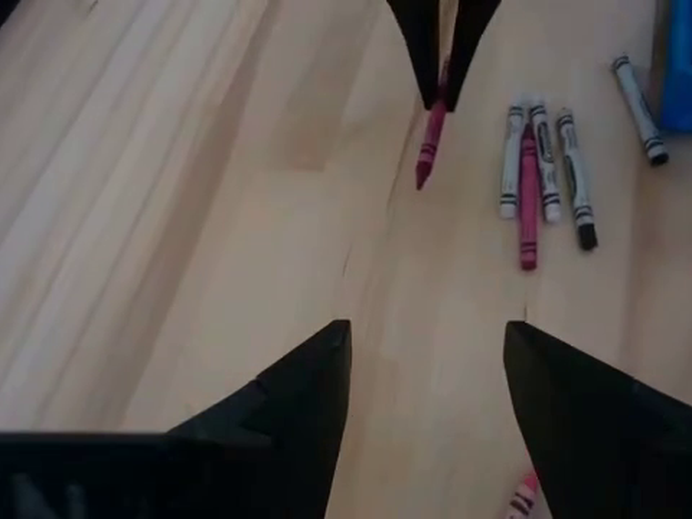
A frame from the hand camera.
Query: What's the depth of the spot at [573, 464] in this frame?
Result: 7.3 centimeters from the camera.
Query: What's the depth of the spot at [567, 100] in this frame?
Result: 27.2 centimeters from the camera.
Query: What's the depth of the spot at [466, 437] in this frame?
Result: 21.5 centimeters from the camera.
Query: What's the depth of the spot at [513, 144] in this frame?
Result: 26.2 centimeters from the camera.
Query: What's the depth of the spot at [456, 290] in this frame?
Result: 24.4 centimeters from the camera.
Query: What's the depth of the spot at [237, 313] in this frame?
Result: 27.0 centimeters from the camera.
